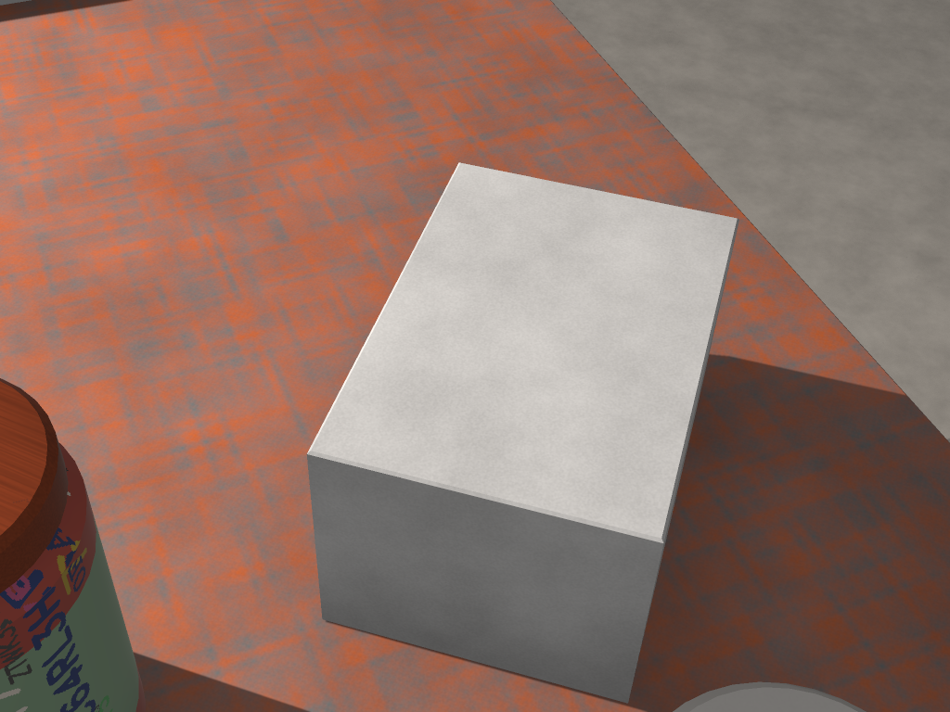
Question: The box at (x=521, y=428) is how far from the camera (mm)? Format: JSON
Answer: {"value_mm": 341}

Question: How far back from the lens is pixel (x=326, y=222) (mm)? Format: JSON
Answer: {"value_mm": 526}

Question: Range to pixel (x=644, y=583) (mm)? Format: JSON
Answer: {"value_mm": 329}

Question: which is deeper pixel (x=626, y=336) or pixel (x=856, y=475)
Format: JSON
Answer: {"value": "pixel (x=856, y=475)"}

